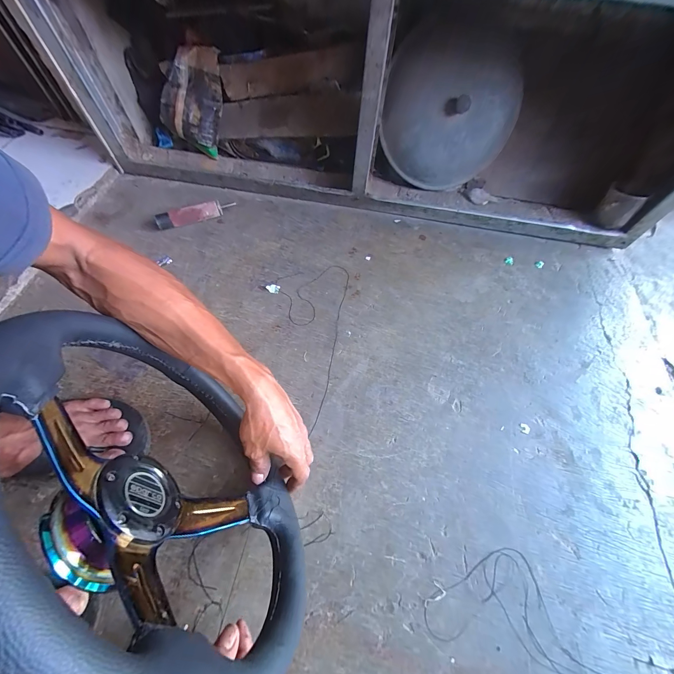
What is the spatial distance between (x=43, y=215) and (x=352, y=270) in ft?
1.516

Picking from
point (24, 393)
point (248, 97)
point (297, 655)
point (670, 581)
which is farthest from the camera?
point (248, 97)

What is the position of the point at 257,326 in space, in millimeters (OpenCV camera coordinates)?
(-147, -19, 535)

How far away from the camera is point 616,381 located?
523 mm

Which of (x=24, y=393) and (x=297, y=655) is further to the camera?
(x=297, y=655)

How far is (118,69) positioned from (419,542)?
103.8 cm

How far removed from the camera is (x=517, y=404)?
497 millimetres

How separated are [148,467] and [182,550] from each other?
0.540 ft

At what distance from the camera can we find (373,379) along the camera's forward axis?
503 millimetres

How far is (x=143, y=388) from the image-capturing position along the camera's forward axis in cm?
47.4

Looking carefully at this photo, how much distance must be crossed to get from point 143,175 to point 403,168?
0.615 metres

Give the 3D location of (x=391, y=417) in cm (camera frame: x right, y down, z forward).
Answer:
(8.7, 13.0, 47.5)

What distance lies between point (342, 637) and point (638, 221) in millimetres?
900

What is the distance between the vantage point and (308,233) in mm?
653

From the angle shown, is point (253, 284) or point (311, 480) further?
point (253, 284)

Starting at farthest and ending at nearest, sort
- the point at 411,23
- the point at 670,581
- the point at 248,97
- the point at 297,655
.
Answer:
the point at 248,97 > the point at 411,23 > the point at 670,581 > the point at 297,655

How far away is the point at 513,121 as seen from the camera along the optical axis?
0.640 meters

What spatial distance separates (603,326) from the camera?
57.3 cm

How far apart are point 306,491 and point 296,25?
81.2cm

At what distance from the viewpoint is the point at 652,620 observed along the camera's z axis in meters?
0.369

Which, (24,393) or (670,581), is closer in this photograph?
(24,393)

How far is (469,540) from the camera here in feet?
1.319

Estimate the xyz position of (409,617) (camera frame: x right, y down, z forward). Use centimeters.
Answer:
(8.8, 34.2, 36.1)
